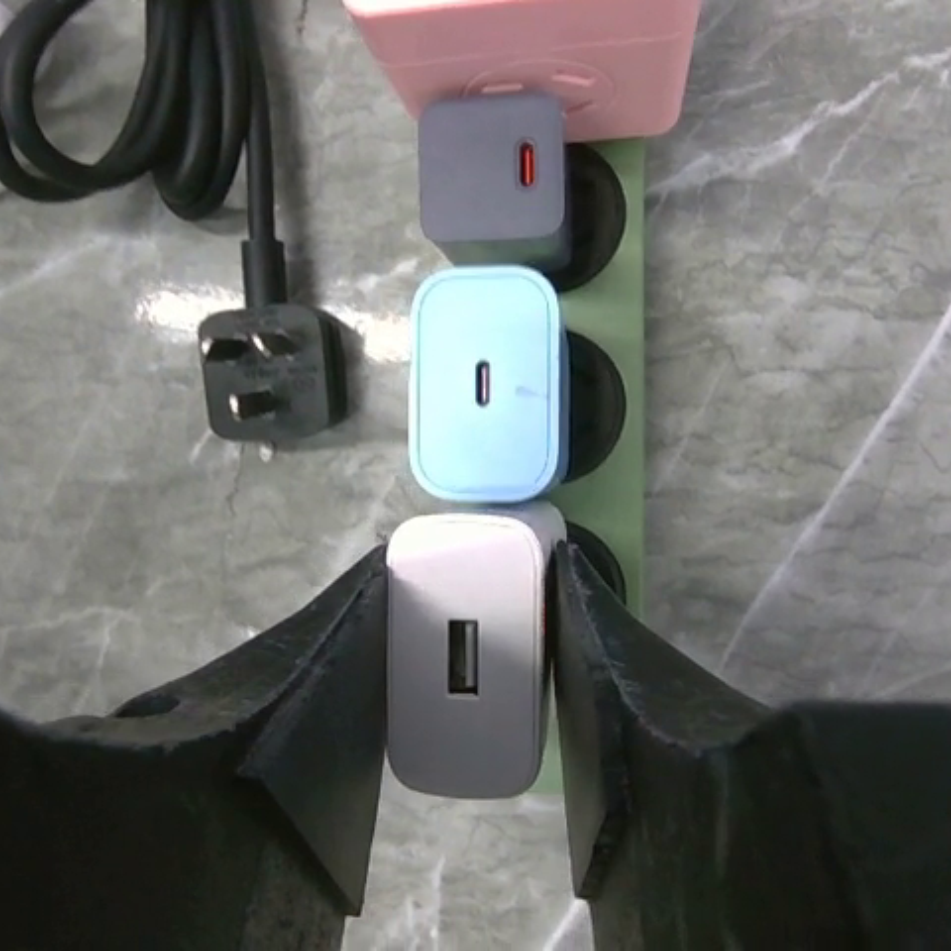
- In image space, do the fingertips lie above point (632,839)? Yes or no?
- Yes.
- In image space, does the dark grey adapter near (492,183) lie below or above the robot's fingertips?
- The dark grey adapter near (492,183) appears above the robot's fingertips in the photo.
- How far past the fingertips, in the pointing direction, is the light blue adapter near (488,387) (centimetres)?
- That'd be 2.2 cm.
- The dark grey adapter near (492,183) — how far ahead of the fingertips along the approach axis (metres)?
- 0.056 m more.
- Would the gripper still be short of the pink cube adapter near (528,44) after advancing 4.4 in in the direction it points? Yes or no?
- no
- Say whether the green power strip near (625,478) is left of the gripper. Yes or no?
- no
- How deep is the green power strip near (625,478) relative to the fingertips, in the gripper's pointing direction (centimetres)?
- Something like 3.5 cm.
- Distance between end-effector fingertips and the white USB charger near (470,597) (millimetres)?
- Estimated at 21 mm.
